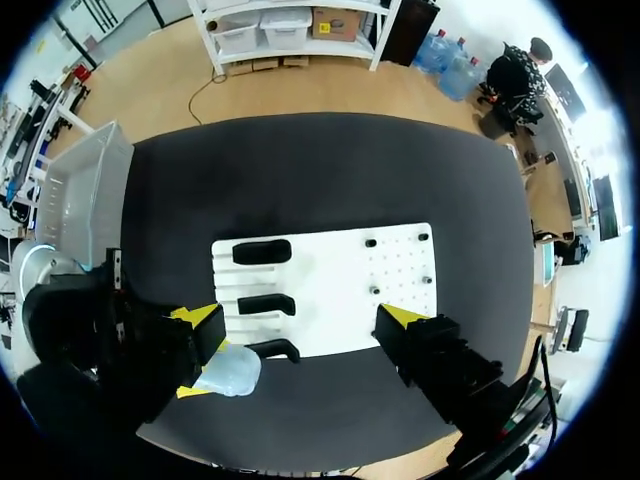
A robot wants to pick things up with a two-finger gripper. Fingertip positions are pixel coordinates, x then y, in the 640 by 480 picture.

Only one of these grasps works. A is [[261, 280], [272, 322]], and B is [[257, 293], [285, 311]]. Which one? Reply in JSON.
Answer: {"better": "A", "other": "too_narrow"}

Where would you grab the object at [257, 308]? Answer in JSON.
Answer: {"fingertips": [[266, 285], [269, 319]]}

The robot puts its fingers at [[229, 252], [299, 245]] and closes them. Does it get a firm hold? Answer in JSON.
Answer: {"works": true}

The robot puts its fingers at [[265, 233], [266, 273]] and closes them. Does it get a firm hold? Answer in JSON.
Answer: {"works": true}

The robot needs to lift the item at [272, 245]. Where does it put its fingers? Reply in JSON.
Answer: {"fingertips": [[262, 233], [265, 273]]}

